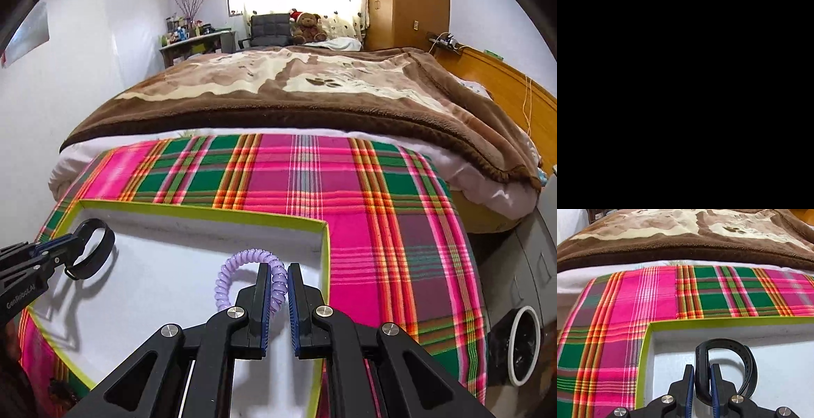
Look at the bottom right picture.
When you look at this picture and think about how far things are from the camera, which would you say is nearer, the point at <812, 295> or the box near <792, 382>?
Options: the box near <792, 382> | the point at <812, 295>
the box near <792, 382>
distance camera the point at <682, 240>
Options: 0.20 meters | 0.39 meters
0.39 meters
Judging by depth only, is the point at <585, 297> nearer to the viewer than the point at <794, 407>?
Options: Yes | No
No
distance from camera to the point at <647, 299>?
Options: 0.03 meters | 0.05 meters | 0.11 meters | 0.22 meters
0.22 meters
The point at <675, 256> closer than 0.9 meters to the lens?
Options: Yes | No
Yes
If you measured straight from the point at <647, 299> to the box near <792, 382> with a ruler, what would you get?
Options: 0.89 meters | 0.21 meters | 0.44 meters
0.21 meters
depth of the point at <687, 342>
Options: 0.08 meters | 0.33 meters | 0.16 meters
0.16 meters
